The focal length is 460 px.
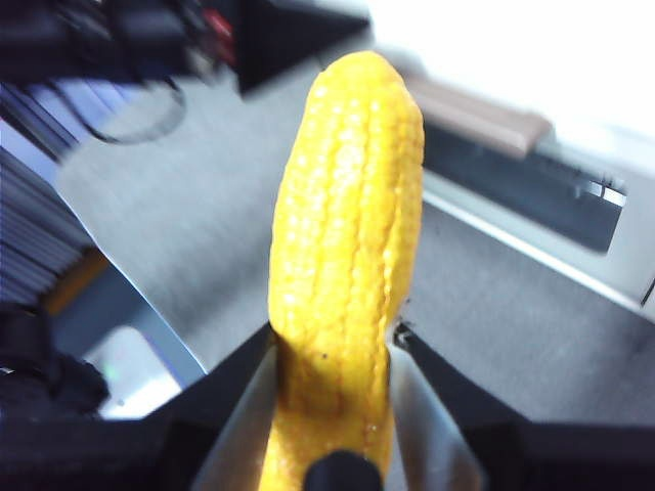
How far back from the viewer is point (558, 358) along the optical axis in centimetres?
37.4

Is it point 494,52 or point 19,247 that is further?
point 19,247

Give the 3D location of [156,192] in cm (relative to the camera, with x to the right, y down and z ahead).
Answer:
(-24.3, -6.9, 62.5)

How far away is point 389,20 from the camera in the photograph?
1.014 ft

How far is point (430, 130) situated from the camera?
36.2 centimetres

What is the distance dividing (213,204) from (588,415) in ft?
1.49

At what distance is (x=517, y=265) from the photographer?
1.389 feet

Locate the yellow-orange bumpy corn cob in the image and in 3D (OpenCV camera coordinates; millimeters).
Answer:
(346, 256), at (3, 3, 109)

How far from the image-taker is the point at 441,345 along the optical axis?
0.41 meters

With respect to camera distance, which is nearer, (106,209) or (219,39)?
(219,39)

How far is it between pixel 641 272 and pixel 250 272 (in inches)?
14.14

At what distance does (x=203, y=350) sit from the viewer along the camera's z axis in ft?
1.56

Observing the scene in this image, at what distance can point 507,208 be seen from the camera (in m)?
0.36

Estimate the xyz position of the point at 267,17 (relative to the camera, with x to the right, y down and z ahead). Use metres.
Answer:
(-0.041, -0.138, 0.282)

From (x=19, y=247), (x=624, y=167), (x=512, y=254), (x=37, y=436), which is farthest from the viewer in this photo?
(x=19, y=247)

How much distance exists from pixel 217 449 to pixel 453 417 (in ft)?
0.13

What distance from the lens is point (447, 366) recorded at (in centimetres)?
10.2

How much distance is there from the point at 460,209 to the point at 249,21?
23.6 centimetres
